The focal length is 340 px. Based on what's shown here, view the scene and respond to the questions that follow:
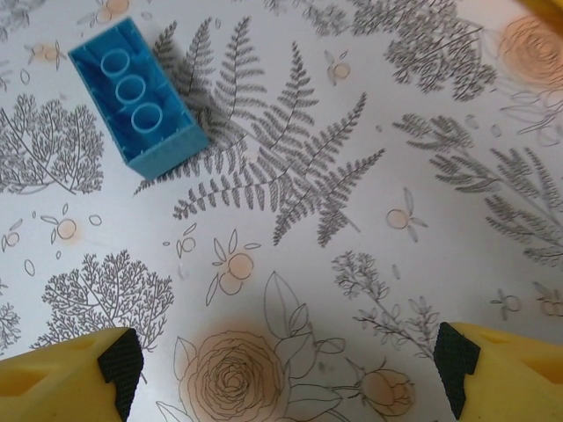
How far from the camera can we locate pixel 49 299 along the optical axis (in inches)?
5.73

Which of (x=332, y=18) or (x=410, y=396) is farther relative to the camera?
(x=332, y=18)

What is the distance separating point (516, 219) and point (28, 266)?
20.7 centimetres

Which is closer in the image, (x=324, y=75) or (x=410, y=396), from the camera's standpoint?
(x=410, y=396)

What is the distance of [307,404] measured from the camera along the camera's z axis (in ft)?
0.42

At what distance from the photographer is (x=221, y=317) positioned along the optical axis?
5.40 inches

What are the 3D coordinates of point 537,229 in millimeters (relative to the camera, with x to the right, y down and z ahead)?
(100, 7, 134)

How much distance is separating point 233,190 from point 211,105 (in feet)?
0.14

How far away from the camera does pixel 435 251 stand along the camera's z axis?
0.14 meters

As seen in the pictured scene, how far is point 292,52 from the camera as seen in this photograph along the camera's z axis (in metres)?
0.16

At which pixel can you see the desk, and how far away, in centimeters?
[369, 264], 13.7 centimeters

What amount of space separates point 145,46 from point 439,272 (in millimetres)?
153

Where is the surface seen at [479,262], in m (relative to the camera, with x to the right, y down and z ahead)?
(0.076, 0.020, 0.133)

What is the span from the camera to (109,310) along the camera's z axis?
14.2cm

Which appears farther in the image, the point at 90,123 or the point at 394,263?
the point at 90,123

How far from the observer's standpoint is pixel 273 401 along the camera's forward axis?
128 millimetres

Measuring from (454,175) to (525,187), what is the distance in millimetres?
28

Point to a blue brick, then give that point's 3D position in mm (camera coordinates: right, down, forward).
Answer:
[136, 92], at (-63, -51, 147)

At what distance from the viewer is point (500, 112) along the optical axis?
14.7cm
